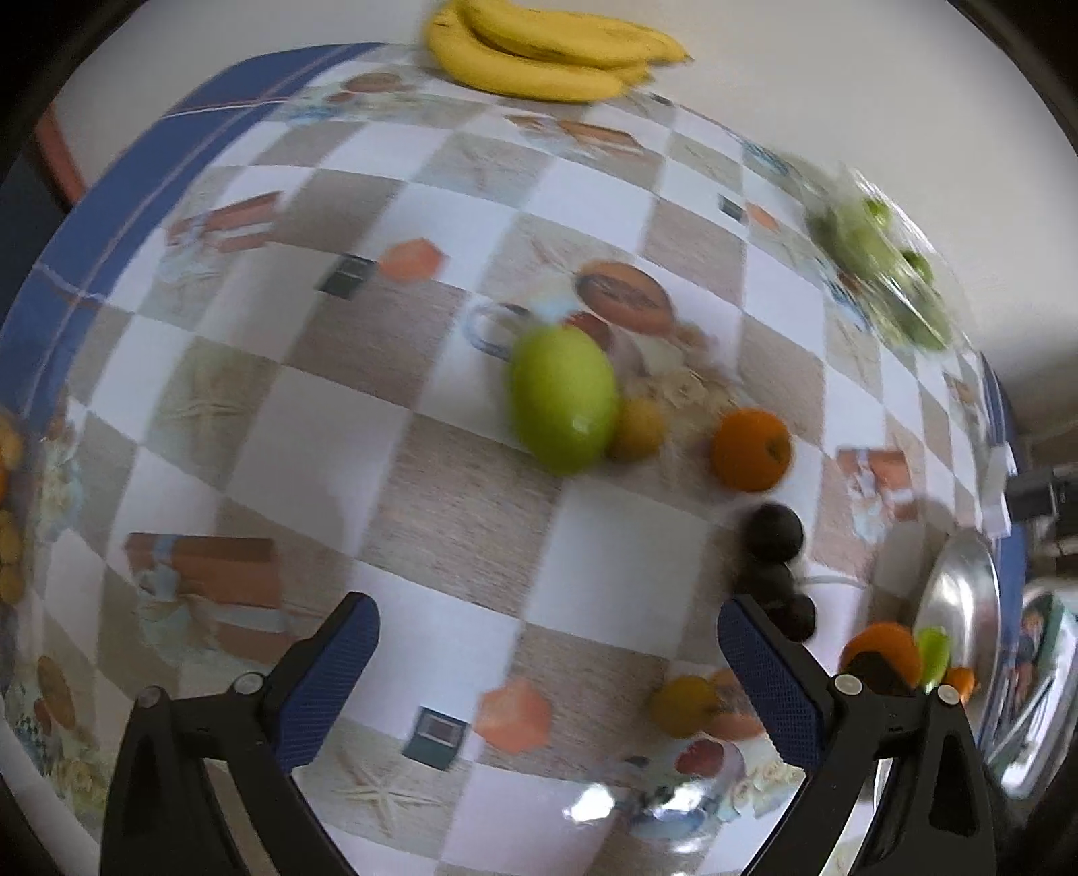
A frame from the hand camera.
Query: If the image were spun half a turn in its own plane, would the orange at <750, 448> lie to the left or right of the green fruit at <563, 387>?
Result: left
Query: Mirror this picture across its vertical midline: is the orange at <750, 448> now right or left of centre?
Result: left
